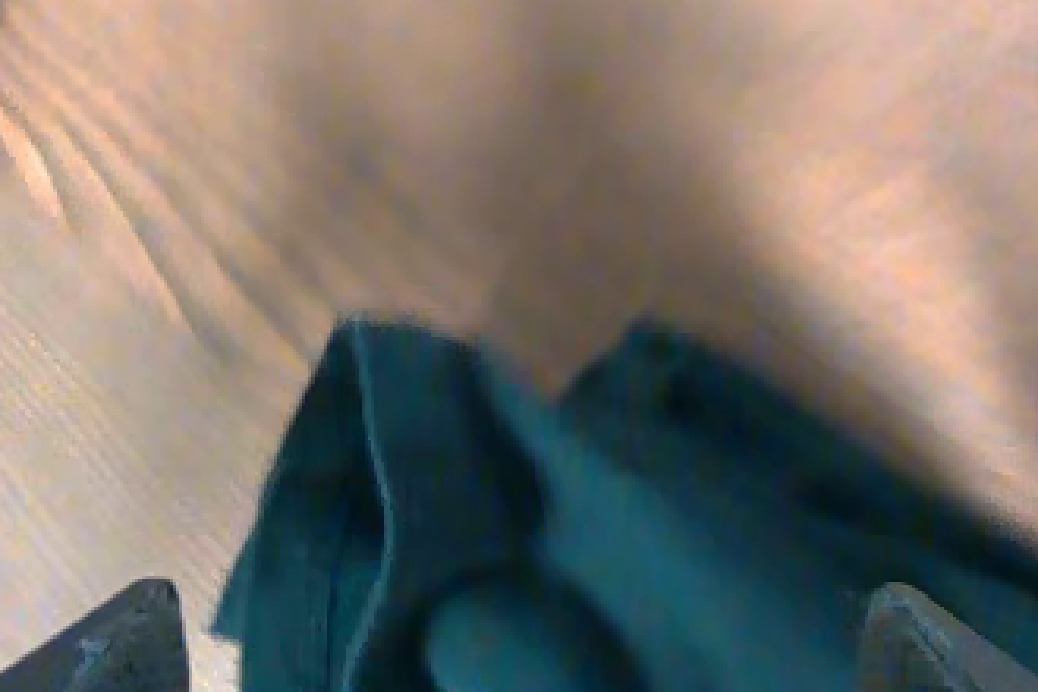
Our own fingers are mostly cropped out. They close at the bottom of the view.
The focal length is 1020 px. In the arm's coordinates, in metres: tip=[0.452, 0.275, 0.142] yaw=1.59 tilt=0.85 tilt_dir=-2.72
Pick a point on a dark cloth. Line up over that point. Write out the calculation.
Dark cloth: at (542, 611)
Spot straight below the gripper: (749, 661)
Error right in the picture ≈ -0.036 m
Error up in the picture ≈ 0.008 m
Picture right, in the arm's axes = (cos(yaw), sin(yaw)) = (cos(1.59), sin(1.59)) = (-0.019, 1.000)
Picture up, in the arm's axes = (-sin(yaw), cos(yaw)) = (-1.000, -0.019)
Move = error right × picture right + error up × picture up = -0.036 × (-0.019, 1.000) + 0.008 × (-1.000, -0.019) = (-0.007, -0.036) m
New position = tip + move = (0.452, 0.275) + (-0.007, -0.036) = (0.445, 0.239) m
Length of the move = √((-0.007)² + (-0.036)²) = 0.037 m
Lined up before the move (within 0.02 m)? 0.037 ≥ 0.02, so no
